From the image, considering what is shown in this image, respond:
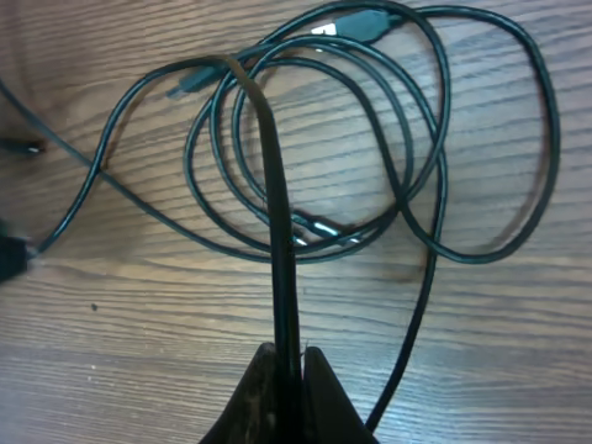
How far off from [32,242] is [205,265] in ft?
0.482

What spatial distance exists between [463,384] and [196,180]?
202 millimetres

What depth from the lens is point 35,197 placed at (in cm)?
29.8

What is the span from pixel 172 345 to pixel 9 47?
244mm

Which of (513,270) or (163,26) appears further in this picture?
(163,26)

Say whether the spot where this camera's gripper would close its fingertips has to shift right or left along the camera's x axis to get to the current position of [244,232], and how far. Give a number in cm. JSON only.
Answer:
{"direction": "left", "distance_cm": 3.3}

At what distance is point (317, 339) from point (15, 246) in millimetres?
168

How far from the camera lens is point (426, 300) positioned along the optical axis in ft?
0.744

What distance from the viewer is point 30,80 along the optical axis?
0.934ft

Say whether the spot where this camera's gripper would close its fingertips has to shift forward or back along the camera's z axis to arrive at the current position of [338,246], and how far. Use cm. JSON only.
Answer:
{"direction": "forward", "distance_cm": 14.3}

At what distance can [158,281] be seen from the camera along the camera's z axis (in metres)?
0.277

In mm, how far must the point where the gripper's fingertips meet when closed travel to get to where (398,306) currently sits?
151

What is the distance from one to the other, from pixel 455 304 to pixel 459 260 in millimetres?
27

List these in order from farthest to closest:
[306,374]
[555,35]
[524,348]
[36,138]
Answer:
[36,138] > [524,348] > [555,35] > [306,374]

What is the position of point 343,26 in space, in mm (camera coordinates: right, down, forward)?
(26, -106, 214)

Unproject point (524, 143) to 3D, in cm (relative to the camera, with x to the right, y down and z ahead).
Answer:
(11.8, -4.0, 20.3)

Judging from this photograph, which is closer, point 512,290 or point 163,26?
point 512,290

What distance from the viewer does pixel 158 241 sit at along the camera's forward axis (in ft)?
0.895

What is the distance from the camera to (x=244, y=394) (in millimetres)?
70

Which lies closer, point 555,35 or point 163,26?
point 555,35

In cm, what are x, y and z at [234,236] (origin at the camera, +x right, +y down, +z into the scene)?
(-3.8, 0.9, 25.3)

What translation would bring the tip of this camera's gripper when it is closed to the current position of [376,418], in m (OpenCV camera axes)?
(0.049, 0.087, 0.151)

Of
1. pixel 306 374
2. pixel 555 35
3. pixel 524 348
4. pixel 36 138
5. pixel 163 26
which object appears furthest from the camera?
pixel 36 138

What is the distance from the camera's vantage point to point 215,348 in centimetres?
27.2

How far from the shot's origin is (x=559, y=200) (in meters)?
0.202

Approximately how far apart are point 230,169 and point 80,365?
19.9 cm

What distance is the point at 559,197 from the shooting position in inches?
7.96
